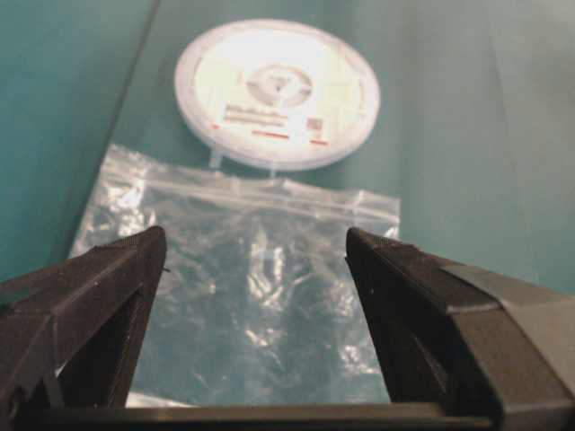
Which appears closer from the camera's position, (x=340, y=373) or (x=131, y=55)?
(x=340, y=373)

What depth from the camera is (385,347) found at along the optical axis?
0.139 meters

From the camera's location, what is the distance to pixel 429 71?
0.547m

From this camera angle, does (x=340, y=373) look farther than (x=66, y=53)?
No

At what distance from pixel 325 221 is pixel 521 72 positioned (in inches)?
11.26

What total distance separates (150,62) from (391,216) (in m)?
0.253

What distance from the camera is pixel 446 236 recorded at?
43.7 cm

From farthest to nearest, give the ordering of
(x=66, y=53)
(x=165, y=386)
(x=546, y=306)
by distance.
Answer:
(x=66, y=53) → (x=165, y=386) → (x=546, y=306)

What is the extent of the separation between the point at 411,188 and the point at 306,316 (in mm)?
147

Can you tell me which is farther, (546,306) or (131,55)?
(131,55)

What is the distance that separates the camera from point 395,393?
13.5cm

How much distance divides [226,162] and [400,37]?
24.6 cm

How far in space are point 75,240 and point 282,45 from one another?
10.49 inches

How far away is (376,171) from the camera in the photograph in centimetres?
46.6

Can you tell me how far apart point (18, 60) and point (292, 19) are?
0.848ft

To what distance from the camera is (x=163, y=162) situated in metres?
0.444

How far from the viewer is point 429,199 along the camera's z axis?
45.6cm

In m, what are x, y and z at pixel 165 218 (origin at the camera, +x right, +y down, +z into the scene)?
(-0.080, 0.005, 0.412)

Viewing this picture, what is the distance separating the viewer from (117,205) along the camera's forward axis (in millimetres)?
414

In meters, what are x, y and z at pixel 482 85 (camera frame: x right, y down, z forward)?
(0.197, -0.120, 0.545)

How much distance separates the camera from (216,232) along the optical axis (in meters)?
0.412

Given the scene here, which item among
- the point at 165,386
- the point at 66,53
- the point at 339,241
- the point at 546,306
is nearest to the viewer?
the point at 546,306

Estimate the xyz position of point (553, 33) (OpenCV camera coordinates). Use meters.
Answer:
(0.297, -0.191, 0.610)
